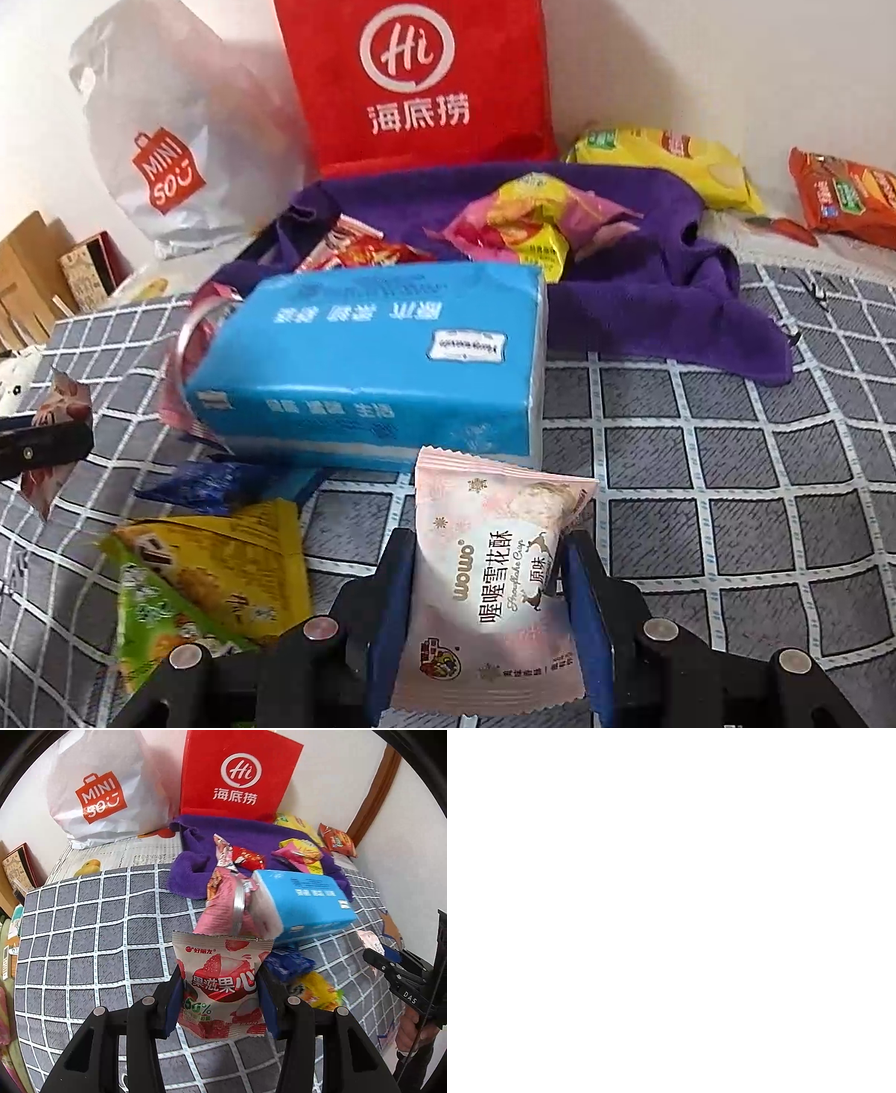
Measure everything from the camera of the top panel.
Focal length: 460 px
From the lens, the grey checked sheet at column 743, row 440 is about 17.7 centimetres away.
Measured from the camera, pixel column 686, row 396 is 20.2 centimetres away.
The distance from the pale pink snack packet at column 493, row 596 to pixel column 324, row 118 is 43.5 centimetres.
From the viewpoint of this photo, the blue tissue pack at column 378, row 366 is 16.7 centimetres away.
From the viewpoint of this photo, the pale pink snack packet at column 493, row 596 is 9.4 centimetres away.
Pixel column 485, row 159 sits 38.3 centimetres from the camera.
